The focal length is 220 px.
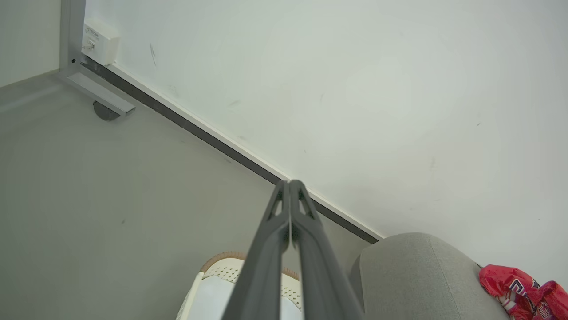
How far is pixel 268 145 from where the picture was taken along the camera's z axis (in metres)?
0.750

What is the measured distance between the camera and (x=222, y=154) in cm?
78.7

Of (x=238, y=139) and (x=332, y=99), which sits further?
(x=238, y=139)

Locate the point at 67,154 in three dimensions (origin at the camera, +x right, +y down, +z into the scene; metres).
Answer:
(-0.505, -0.035, 0.485)

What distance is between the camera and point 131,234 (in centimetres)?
47.1

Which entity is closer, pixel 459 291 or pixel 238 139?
pixel 459 291

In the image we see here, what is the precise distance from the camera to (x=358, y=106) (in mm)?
629

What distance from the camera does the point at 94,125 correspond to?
566mm

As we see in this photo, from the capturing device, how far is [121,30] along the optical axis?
1.913ft

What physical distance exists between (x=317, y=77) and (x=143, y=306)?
0.663m

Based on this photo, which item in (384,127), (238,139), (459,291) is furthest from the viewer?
(238,139)

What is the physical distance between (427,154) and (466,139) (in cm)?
11.4

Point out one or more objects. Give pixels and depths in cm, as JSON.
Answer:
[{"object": "jersey", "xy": [519, 288], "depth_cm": 46.1}]

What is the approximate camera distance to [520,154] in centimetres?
63.8

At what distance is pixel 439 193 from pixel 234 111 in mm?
777

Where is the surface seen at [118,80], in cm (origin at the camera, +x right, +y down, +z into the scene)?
(-51.7, -28.0, 65.9)

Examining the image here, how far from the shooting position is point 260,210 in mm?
737

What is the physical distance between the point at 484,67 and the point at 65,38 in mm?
1012
